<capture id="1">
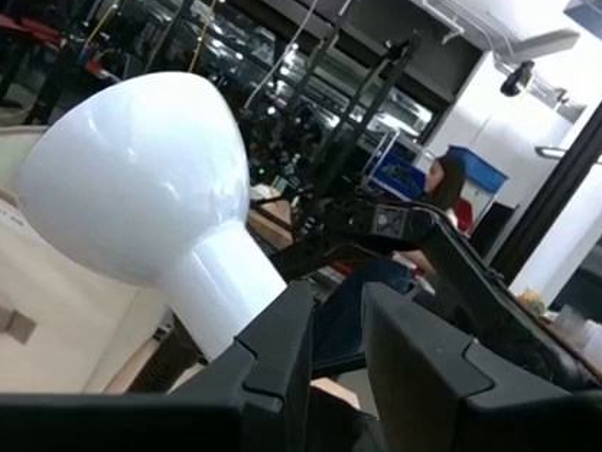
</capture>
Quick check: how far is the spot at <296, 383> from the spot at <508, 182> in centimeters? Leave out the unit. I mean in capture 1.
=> 571
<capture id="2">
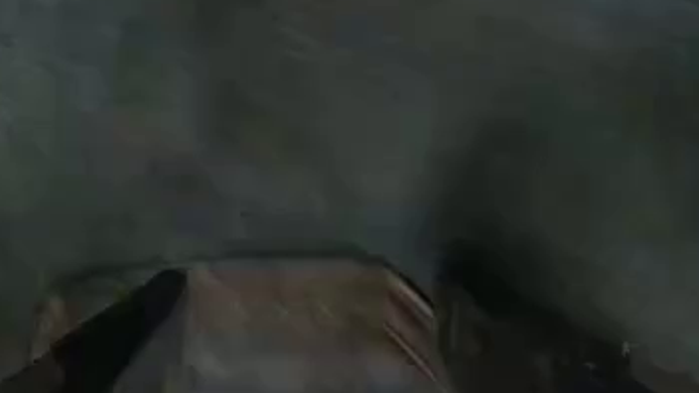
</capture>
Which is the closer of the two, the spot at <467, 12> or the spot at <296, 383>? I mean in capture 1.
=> spot at <296, 383>
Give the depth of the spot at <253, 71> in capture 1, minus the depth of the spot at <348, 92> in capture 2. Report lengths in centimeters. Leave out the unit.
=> 482
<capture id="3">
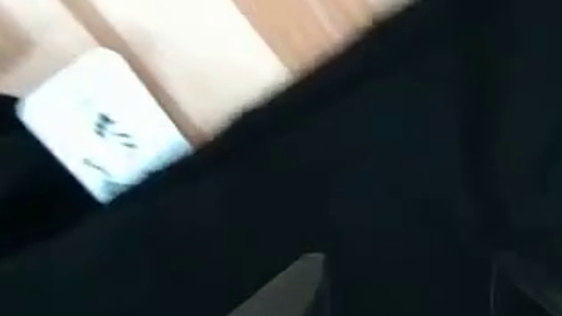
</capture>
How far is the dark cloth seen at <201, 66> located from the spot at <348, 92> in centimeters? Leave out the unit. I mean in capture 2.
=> 3
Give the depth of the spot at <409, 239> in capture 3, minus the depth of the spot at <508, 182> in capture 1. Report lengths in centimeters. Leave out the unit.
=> -505
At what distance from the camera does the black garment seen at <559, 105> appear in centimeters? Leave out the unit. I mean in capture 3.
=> 19
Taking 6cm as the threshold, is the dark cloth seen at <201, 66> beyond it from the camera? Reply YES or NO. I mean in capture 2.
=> YES.
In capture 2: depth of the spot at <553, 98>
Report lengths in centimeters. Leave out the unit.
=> 13
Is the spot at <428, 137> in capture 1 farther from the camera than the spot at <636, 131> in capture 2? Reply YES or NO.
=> YES.
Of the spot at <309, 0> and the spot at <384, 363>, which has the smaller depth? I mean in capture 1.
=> spot at <384, 363>
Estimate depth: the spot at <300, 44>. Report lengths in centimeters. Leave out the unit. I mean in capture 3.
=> 19
